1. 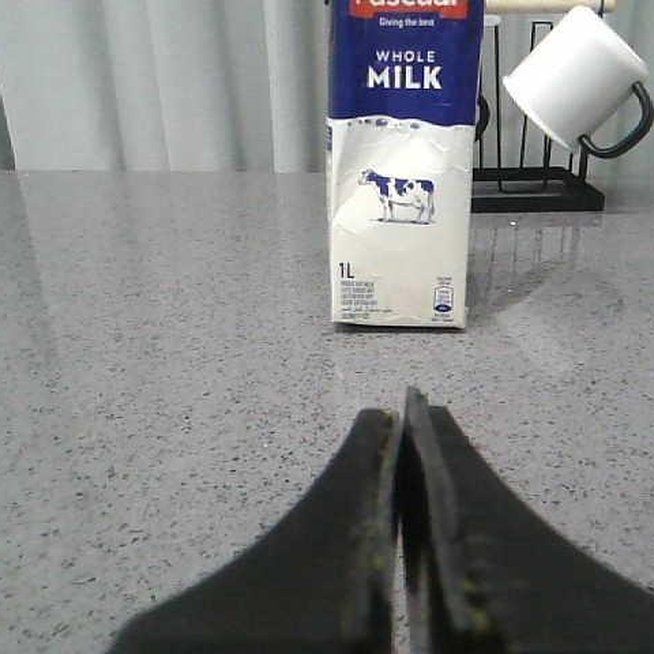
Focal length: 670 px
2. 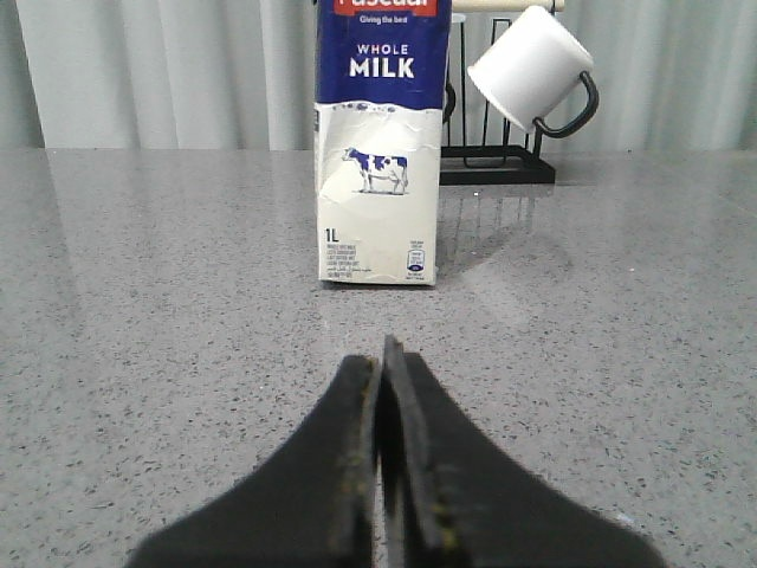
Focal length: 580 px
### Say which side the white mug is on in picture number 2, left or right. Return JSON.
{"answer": "right"}

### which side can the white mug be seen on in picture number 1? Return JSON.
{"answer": "right"}

